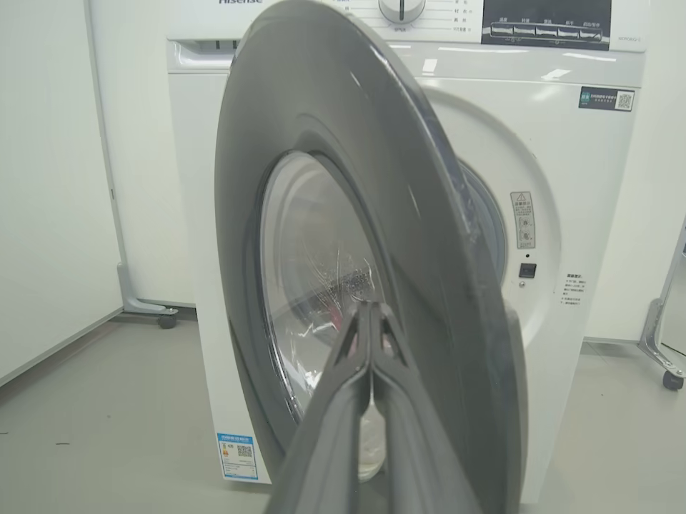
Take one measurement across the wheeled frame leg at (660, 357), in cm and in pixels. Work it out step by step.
Real size ~ 22.8 cm
Opposite edges: (647, 315), (671, 389)
Size in pixels = sqrt((671 - 647)**2 + (389 - 315)**2) = 78 px
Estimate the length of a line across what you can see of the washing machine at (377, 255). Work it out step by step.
Real size ~ 54.5 cm
Opposite edges: (191, 255), (602, 255)
Size in pixels = 602 - 191 = 411 px
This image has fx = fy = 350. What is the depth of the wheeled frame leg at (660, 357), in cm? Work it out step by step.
Depth = focal length * real size / size in pixels = 350 * 22.8 / 78 = 102.3 cm
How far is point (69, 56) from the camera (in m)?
0.783
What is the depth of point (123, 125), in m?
0.898
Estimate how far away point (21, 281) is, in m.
0.759
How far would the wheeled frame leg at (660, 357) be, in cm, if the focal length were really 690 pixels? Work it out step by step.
Depth = focal length * real size / size in pixels = 690 * 22.8 / 78 = 201.7 cm
